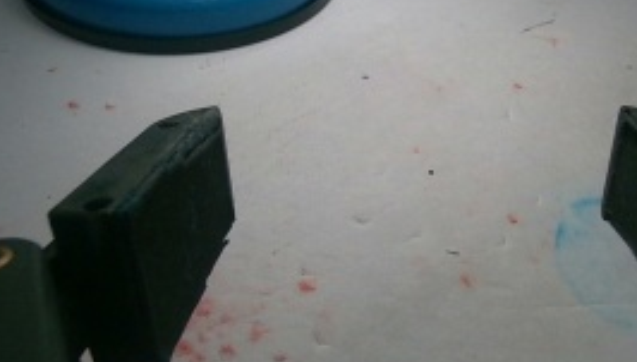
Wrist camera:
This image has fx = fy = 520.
camera to pixel <561, 10> distance pls
(in inches) No need to be exact. Just the number. Answer: 10
Which is closer to the camera if you compare pixel <326, 346> and pixel <116, 135>? Answer: pixel <326, 346>
Find the distance between pixel <417, 118> and pixel <542, 61>. (in inches) No need to be exact. Just the number. Answer: 3
Looking at this photo, what's the depth of pixel <120, 181> (inches)? No need to be exact. Just the number. Answer: 3
Need depth of pixel <542, 61> from the camera. (in inches) No need to be exact. Just the number. Answer: 9
Could you estimate how far pixel <355, 238> is from the camera (inches)? No need to be exact. Just the number. Answer: 6
Looking at this photo, what's the depth of pixel <417, 118> (inches)? No need to be exact. Just the number. Answer: 8
